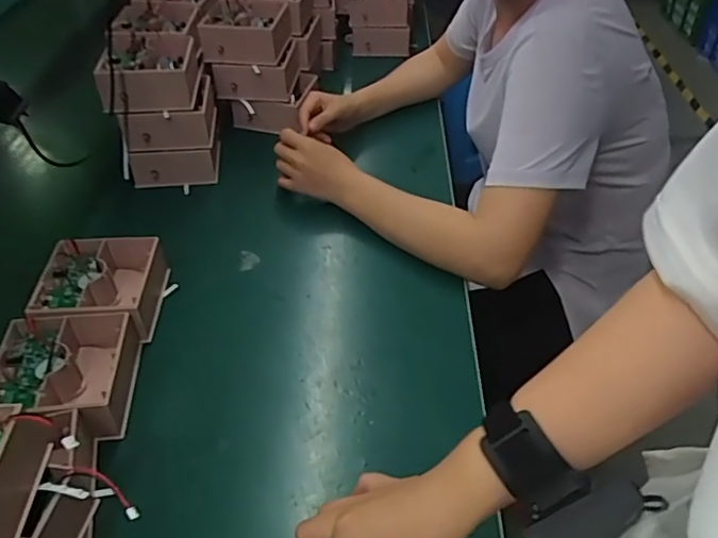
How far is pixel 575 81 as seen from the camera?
581 millimetres

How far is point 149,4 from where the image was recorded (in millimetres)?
814

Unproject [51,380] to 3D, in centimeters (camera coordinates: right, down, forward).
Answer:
(-25.1, 9.0, 50.0)

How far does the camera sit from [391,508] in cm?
34.9

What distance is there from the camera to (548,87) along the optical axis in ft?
1.894

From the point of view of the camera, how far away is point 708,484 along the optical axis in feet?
0.779

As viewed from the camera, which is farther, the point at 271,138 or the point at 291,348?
the point at 271,138

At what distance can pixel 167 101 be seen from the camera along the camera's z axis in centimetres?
69.0

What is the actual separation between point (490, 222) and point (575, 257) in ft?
0.761

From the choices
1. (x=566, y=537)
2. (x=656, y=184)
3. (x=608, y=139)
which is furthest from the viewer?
(x=656, y=184)

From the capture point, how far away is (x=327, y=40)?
961 millimetres

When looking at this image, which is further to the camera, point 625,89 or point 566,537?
point 625,89

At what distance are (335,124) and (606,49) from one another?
0.368 m

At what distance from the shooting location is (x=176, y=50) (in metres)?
0.720

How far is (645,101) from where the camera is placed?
65.1 cm

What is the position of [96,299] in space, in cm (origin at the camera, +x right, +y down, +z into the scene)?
(-24.9, 2.8, 57.7)

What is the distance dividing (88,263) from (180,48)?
29.7 cm

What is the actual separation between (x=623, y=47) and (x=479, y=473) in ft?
1.609

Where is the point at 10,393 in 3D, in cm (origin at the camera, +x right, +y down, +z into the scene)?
(-28.2, 10.1, 49.8)

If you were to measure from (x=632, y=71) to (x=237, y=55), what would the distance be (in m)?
0.485

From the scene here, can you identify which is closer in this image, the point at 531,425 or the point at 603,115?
the point at 531,425

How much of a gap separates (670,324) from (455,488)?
0.147 m

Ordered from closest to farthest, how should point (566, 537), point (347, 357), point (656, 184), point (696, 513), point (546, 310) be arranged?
point (696, 513) → point (566, 537) → point (347, 357) → point (656, 184) → point (546, 310)
